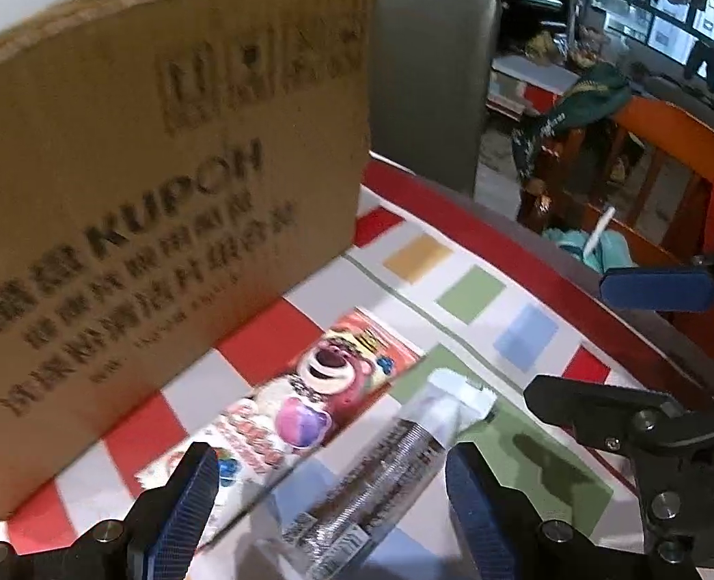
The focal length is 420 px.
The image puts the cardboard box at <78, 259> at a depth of 10.0 cm.
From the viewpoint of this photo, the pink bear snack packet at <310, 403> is 16.0 cm away.
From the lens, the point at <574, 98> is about 42.2 cm away.
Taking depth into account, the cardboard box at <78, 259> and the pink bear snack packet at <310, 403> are 10.1 cm apart.
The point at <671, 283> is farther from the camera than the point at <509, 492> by 4.8 cm.
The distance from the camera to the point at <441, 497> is 14.6 cm.
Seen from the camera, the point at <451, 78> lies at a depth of 55.0 cm.
